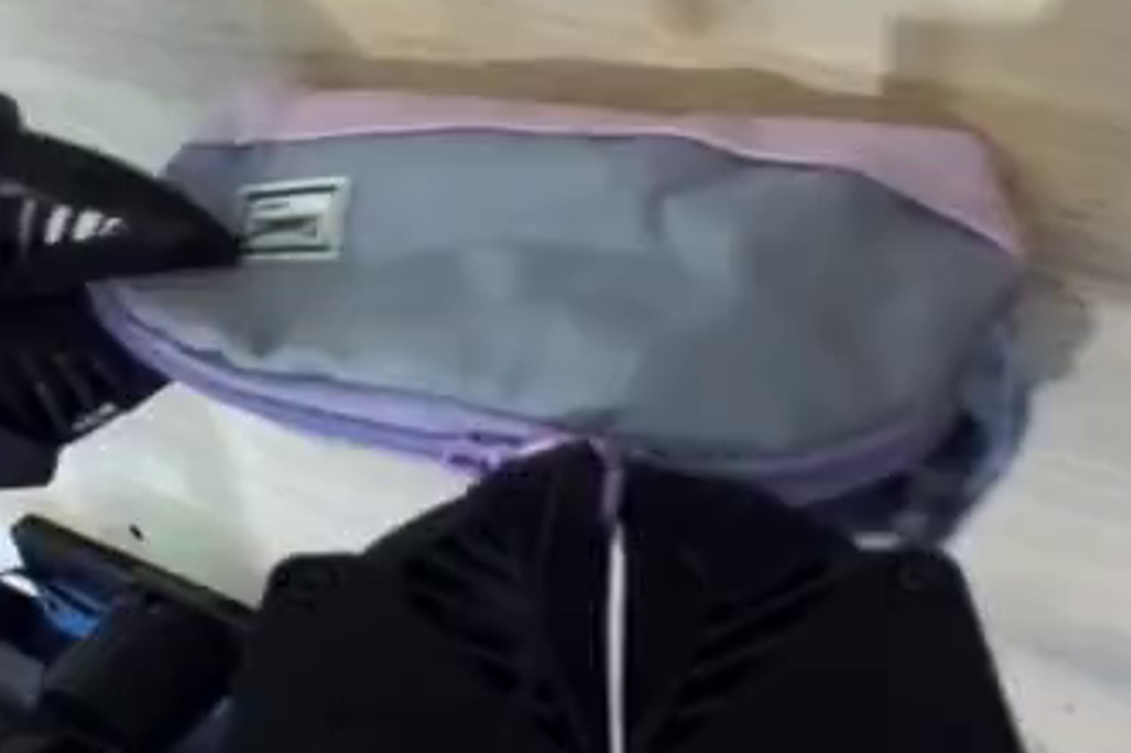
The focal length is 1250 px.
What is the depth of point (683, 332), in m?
0.227
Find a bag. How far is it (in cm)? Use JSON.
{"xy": [693, 287], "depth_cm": 23.1}
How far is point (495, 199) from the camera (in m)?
0.265
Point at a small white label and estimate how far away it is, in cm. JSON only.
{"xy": [291, 209], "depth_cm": 29.3}
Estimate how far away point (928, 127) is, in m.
0.260
